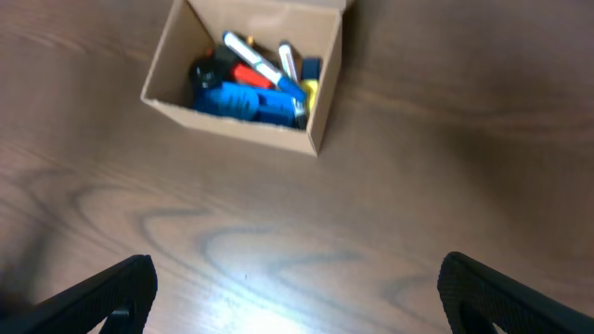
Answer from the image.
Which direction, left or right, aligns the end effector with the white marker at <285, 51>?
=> Left.
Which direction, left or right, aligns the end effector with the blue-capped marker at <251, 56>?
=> Left.
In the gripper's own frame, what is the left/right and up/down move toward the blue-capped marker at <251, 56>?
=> Left by 56 mm, then up by 40 mm.
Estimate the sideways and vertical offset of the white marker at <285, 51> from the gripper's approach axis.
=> Left by 14 mm, then up by 45 mm.
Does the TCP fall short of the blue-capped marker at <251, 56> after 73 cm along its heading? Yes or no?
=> No.
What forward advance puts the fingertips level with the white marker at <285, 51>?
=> About 333 mm.
